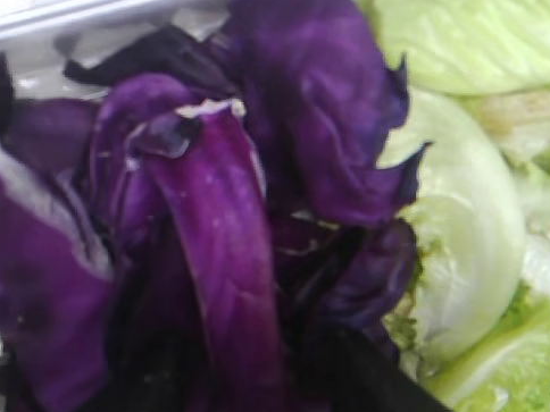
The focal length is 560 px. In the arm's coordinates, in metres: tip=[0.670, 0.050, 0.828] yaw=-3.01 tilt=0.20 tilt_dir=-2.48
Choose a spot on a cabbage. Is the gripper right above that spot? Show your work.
Cabbage: pixel (232, 283)
Going straight down, the gripper lands at: (259, 372)
Gap right in the picture ≈ -0.006 m
Gap up in the picture ≈ 0.023 m
Picture right, in the arm's axes = (cos(yaw), sin(yaw)) = (cos(-3.01), sin(-3.01)) = (-0.991, -0.131)
Picture up, in the arm's axes = (-sin(yaw), cos(yaw)) = (0.131, -0.991)
Move = gap right · picture right + gap up · picture up = -0.006 · (-0.991, -0.131) + 0.023 · (0.131, -0.991) = (0.009, -0.022) m
New position = tip + move = (0.670, 0.050) + (0.009, -0.022) = (0.679, 0.028) m
Length of the move = √(0.009² + (-0.022)²) = 0.024 m
Lined up (within 0.02 m)? 0.024 ≥ 0.02, so no
